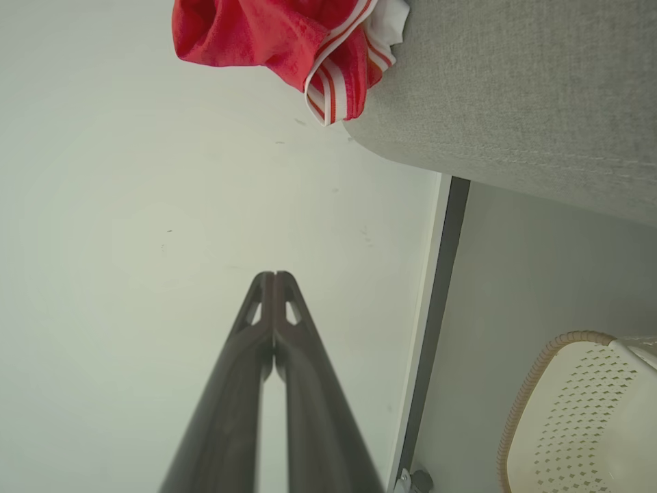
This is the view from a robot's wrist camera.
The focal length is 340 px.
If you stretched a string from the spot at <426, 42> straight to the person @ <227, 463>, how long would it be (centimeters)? The camera can't see the person from here.
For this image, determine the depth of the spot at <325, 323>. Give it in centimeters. 75.5 centimetres
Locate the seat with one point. <547, 96>
